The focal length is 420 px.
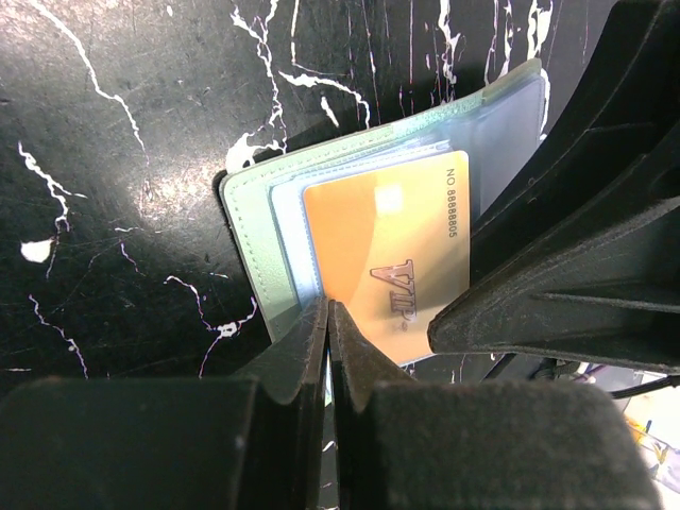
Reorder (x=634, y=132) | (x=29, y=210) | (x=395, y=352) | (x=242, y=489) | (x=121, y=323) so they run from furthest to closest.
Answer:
(x=395, y=352), (x=634, y=132), (x=121, y=323), (x=29, y=210), (x=242, y=489)

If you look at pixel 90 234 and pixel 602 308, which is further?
pixel 602 308

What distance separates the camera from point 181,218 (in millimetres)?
114

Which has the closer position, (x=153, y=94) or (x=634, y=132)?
(x=153, y=94)

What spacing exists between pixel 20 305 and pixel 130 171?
40 millimetres

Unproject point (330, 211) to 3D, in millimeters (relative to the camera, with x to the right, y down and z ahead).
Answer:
(0, -15, 132)

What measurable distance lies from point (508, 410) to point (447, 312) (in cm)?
10.8

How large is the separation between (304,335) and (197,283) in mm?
39

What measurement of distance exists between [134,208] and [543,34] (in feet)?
0.69

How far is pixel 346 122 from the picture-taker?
0.14m

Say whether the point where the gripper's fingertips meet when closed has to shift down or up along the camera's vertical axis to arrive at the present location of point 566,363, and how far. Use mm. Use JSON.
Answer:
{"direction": "down", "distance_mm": 71}

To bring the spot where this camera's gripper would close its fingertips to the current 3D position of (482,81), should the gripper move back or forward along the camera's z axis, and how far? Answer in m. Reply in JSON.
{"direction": "forward", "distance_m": 0.035}

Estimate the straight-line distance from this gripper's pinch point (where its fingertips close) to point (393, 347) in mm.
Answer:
37

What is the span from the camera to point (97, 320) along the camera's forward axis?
0.11 m

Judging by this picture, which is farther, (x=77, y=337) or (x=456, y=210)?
(x=456, y=210)

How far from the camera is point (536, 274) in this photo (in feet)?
0.41

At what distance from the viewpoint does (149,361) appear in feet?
0.39

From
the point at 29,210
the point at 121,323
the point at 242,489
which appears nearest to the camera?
the point at 242,489

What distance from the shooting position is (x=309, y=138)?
13.4 cm

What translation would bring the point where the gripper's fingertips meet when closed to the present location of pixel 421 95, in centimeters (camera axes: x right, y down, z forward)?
(3.7, -8.2, 1.2)

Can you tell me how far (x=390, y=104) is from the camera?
152 mm

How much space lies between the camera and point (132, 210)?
4.13 inches

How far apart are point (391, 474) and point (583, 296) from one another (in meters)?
0.12

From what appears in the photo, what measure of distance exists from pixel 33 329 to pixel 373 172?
99 millimetres

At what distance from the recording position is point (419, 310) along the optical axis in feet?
0.52

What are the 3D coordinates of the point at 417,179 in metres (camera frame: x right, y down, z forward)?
(0.027, -0.025, 0.132)

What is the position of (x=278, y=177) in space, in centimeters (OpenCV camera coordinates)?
(-1.6, -2.4, 12.4)
